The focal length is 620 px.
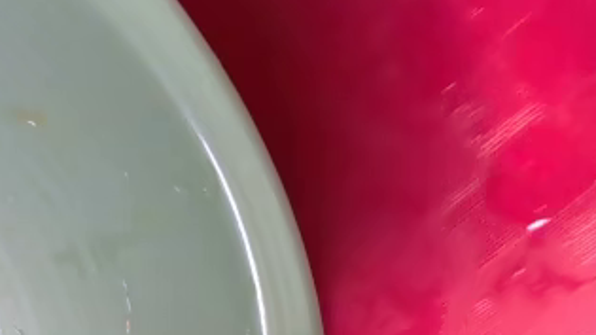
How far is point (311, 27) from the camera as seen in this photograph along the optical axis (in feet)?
0.314

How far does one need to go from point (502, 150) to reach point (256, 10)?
0.144ft

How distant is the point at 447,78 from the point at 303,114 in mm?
23

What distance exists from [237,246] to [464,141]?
0.137 feet

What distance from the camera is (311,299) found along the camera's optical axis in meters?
0.105

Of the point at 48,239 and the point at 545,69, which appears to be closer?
the point at 545,69

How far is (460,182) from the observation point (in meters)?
0.096

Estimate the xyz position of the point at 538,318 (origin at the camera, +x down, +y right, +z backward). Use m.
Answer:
(0.025, 0.039, -0.098)

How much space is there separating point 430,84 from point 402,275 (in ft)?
0.103

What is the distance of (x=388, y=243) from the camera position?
0.100 metres

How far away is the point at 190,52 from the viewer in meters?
0.100

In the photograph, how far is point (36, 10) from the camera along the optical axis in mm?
104

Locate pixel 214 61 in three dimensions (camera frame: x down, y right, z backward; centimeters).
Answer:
(-1.7, -1.3, -10.0)

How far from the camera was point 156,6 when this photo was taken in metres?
0.100

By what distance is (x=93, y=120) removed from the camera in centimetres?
10.6

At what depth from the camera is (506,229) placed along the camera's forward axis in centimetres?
9.6

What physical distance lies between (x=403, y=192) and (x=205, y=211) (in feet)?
0.111

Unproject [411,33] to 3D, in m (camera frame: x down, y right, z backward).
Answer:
(-0.020, 0.017, -0.093)

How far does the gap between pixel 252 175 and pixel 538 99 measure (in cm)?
4.6
